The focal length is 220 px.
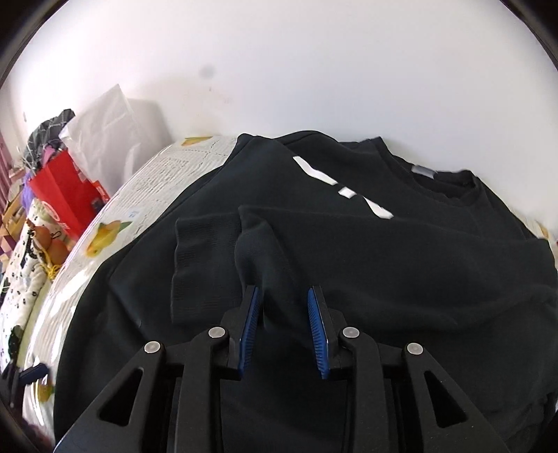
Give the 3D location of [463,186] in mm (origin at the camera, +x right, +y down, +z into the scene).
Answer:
(260, -74, 222)

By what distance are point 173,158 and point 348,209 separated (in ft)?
0.96

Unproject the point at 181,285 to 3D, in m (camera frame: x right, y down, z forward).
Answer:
(-0.076, 0.036, 0.145)

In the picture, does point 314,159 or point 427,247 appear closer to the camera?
point 427,247

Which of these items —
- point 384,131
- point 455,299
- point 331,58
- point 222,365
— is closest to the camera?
point 222,365

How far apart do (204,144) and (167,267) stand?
259 mm

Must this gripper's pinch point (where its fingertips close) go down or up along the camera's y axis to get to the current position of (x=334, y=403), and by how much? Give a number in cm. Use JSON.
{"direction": "down", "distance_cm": 6.5}

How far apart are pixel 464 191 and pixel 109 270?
1.438 feet

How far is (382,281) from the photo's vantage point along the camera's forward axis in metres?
0.15

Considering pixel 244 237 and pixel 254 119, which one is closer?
pixel 244 237

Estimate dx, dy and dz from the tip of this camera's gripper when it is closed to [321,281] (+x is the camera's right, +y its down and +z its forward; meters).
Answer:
(0.026, -0.006, 0.020)

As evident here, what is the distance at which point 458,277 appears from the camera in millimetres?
138

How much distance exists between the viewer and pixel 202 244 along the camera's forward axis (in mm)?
164

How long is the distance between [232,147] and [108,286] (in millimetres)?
264

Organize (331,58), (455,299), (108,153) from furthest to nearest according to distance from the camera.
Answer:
(108,153) → (331,58) → (455,299)

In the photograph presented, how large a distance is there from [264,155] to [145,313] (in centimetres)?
19.5

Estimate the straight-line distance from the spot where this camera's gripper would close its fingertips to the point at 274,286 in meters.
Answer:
0.01

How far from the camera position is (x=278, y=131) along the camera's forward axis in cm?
32.4

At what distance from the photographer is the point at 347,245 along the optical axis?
16.4 centimetres

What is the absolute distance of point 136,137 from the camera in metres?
0.33

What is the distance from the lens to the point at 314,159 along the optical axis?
0.24m

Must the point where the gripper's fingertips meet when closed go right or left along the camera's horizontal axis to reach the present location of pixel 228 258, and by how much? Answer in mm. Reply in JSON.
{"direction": "left", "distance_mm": 42}

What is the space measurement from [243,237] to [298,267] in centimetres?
4.6

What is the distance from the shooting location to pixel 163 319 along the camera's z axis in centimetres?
13.2

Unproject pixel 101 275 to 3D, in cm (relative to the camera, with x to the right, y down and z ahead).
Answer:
(-17.5, 3.7, 15.0)

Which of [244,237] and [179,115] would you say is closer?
[244,237]

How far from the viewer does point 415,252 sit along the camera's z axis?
156 mm
